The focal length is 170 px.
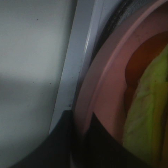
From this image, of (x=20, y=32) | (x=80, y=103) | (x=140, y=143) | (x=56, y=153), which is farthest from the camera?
(x=20, y=32)

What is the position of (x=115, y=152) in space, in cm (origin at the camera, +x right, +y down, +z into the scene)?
(1.2, 2.7, 7.1)

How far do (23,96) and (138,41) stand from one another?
114 mm

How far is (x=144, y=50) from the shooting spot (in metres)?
0.135

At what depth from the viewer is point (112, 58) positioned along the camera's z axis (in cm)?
9.3

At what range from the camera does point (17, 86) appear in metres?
0.163

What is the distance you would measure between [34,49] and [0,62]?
3.2 cm

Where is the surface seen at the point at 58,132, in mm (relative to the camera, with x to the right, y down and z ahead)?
(-13, 24, 87)

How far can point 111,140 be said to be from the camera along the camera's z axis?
0.081 m

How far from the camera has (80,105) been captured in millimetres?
100

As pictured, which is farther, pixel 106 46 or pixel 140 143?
pixel 140 143

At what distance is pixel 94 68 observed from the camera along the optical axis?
3.99 inches

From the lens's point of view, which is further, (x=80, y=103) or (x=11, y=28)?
(x=11, y=28)

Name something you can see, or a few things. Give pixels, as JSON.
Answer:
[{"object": "white sill", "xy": [76, 70]}]

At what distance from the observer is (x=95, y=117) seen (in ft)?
0.340

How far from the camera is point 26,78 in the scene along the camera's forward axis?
166 mm

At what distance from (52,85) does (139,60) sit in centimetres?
9.2

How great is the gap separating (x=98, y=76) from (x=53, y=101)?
10.4 centimetres
